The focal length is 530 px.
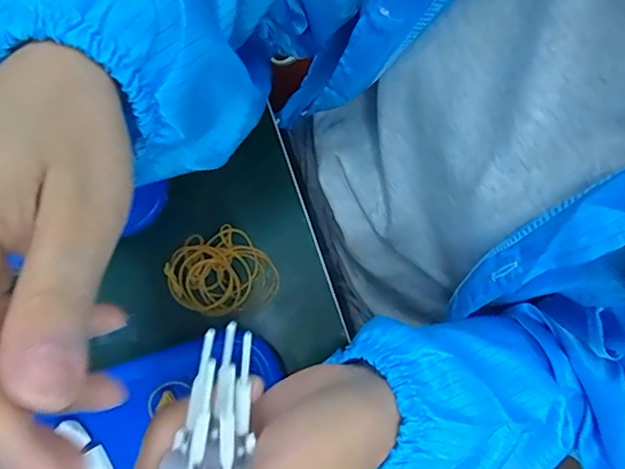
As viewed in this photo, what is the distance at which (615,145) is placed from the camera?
0.738 ft

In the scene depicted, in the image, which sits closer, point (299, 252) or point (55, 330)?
point (55, 330)

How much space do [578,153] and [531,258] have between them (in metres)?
0.052

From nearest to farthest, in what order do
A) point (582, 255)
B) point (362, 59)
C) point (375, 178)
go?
point (582, 255), point (362, 59), point (375, 178)

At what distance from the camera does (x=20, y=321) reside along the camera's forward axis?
0.129 metres

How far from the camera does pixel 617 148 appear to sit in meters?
0.225

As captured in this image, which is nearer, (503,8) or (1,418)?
(1,418)

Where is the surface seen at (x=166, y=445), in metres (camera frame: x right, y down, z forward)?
(-0.055, 0.080, 0.202)

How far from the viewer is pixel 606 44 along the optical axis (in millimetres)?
210

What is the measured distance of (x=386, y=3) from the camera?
27.3 cm

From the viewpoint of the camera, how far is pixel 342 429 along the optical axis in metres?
0.200

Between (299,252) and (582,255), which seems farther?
(299,252)

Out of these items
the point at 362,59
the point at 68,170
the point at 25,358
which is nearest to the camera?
the point at 25,358

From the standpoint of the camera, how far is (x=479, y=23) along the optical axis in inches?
10.09

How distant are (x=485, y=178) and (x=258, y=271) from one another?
6.21 inches

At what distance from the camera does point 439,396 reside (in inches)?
9.12

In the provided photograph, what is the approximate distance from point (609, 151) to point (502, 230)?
6.6 centimetres

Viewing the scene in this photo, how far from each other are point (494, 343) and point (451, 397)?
63 millimetres

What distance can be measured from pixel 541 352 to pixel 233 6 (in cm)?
26.3

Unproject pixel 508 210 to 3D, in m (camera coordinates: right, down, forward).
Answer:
(0.100, -0.012, 0.271)

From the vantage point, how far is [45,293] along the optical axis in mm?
135

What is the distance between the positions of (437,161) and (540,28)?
10.0 cm

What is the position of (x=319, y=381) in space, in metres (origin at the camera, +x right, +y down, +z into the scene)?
(0.003, 0.065, 0.236)
